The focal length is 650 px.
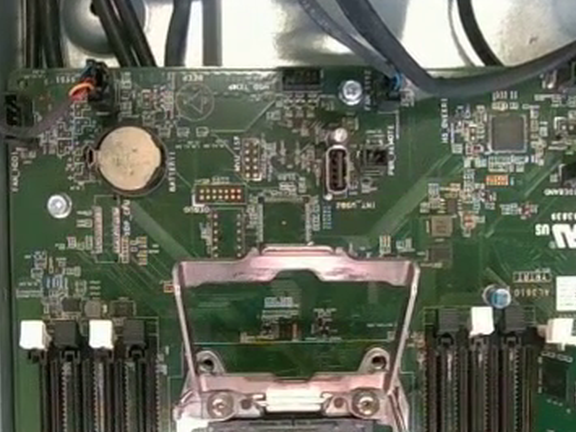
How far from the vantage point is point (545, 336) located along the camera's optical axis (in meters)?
0.197

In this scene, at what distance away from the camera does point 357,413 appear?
0.653 feet

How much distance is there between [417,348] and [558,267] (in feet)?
0.178

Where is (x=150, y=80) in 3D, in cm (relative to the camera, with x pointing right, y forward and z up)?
(-4.4, 21.4, 4.3)

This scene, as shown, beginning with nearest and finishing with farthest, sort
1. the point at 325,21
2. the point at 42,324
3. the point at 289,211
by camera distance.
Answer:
the point at 325,21 < the point at 42,324 < the point at 289,211

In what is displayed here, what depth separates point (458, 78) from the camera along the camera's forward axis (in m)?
0.203

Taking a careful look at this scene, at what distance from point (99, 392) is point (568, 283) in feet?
0.516

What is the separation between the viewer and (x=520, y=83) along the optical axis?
0.216 metres

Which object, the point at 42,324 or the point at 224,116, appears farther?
the point at 224,116

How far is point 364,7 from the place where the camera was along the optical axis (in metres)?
0.164

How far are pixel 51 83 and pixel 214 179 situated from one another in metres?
0.061

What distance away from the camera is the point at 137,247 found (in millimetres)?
209

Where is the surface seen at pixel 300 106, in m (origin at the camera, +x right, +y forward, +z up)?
(0.004, 0.214, 0.035)

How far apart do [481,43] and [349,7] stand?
74 mm

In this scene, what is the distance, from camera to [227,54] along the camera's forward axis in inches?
9.00

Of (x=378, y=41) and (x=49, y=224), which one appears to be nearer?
(x=378, y=41)

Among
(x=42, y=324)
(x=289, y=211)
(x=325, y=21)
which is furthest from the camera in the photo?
(x=289, y=211)

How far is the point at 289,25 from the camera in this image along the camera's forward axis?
229 millimetres

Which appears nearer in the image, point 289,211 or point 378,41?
point 378,41

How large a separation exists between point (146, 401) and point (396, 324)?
0.085m

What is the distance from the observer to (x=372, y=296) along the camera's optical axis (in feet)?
0.685

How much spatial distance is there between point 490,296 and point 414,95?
70 mm

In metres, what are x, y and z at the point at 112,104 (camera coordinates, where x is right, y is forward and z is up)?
(-0.055, 0.209, 0.035)
